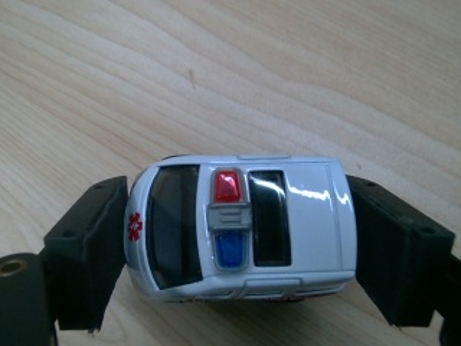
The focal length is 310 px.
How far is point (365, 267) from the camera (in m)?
0.08
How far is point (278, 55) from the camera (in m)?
0.14
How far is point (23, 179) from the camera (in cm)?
12.9
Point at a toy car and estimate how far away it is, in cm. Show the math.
Position in the image: (239, 222)
Edge pixels: (126, 228), (355, 228)
Span in pixels = 355 - 126 = 229 px
True span ~ 5.6 cm
Depth = focal length * true span / span in pixels = 310 * 5.6 / 229 = 7.6 cm
